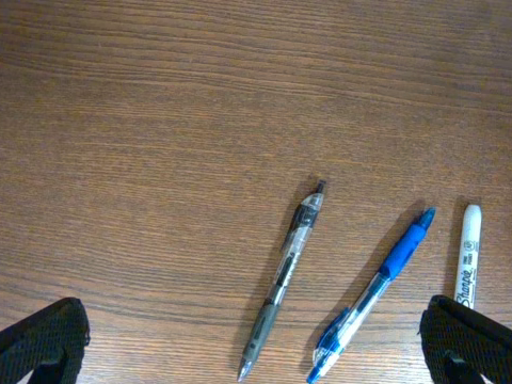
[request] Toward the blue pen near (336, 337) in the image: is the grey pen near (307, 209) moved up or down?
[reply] down
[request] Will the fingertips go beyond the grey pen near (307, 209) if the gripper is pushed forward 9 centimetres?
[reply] no
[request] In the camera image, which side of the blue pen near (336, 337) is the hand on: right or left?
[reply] left
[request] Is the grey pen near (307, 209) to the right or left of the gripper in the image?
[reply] right
